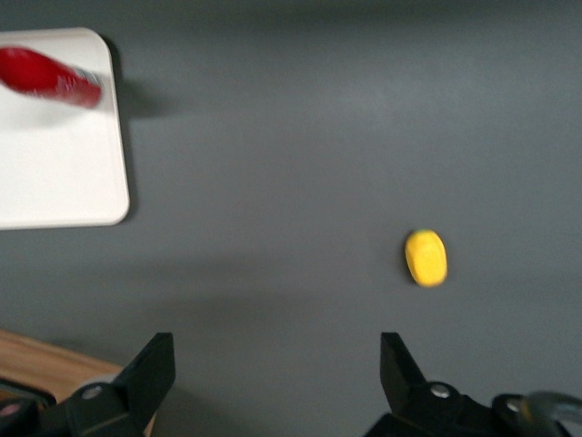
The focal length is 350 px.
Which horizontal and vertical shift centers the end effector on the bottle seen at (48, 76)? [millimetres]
left: 265, then up: 180

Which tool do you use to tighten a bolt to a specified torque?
A torque wrench

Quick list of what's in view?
A red bottle-shaped object on a white tray, a small yellow rounded object, a wooden item at the lower left and black gripper jaws on a grey surface.

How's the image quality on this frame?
It's a bit soft and dim, but the main shapes are easy to make out.

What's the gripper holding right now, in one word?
Nothing

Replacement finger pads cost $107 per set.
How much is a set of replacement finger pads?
$107 per set

